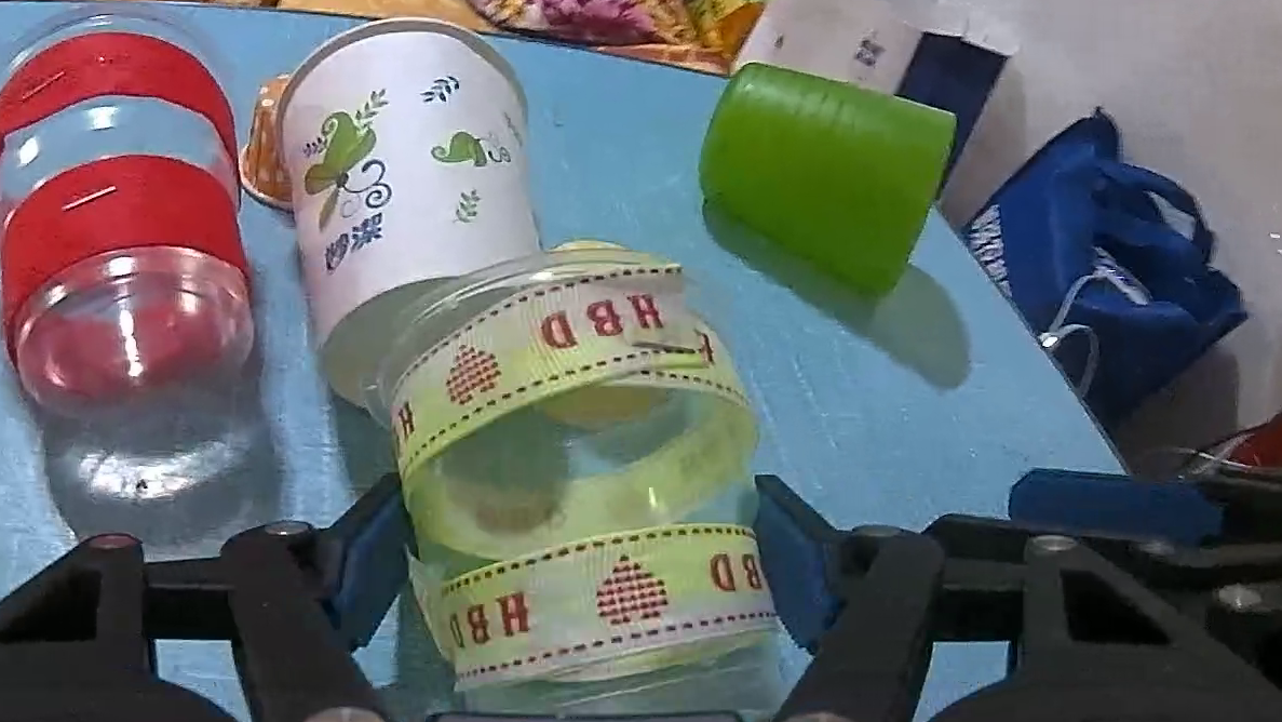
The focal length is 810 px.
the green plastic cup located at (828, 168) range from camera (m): 0.26
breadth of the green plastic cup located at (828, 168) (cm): 8
